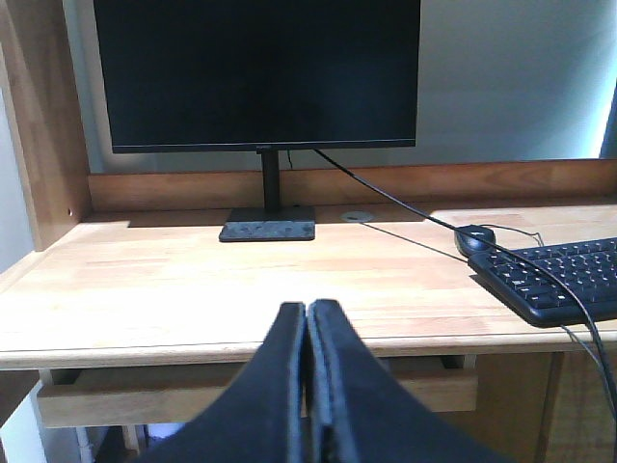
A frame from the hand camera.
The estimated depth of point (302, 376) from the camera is 9.3 centimetres.
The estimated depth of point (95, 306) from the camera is 63.8 centimetres.
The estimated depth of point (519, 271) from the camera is 64.3 centimetres.
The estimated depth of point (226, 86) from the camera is 82.5 centimetres.
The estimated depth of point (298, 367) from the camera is 8.7 centimetres.
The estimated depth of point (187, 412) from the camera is 58.4 centimetres.
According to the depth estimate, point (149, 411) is 58.2 centimetres from the camera.
